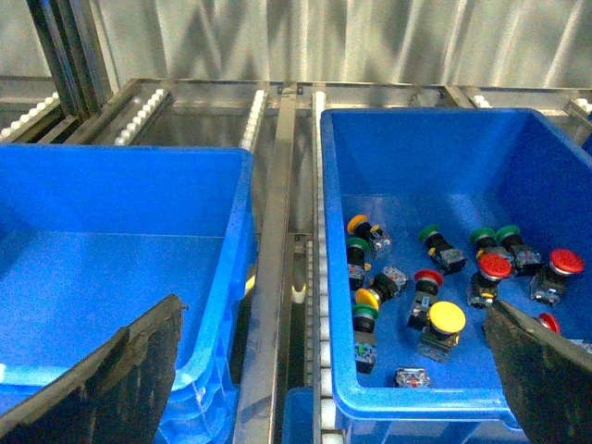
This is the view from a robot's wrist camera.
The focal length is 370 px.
**Question:** How much lateral travel brings the tool tip in line with the yellow button near (447, 316)? Use centimeters. Format: JSON Use signs: + is left.
**Answer:** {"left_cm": -16.6}

**Question:** Relative to the claw's center line in the wrist camera, how far up or down is the yellow button near (447, 316)? Use centimeters. Format: JSON Positive means up.
**Answer:** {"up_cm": -23.0}

**Question:** Teleop check — nudging the hand 10 cm forward, would it still be short of the yellow button near (447, 316)? Format: JSON
**Answer:** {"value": true}

